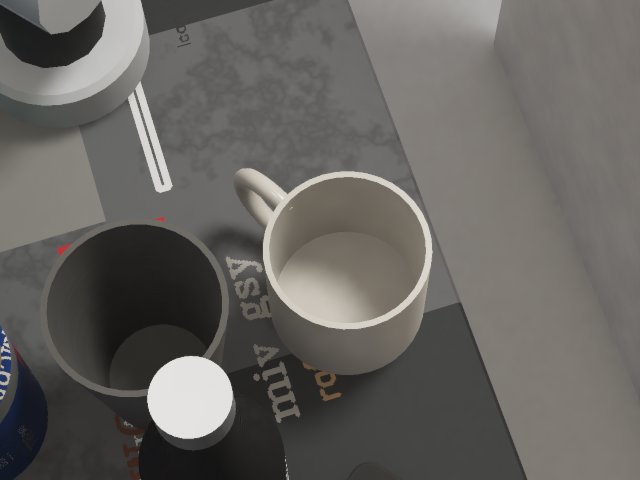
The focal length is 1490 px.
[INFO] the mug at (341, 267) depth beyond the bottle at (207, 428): 26.4 cm
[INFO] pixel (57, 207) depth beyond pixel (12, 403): 12.3 cm
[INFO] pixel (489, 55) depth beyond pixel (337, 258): 92.4 cm
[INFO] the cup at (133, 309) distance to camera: 75.3 cm
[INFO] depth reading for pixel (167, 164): 81.3 cm
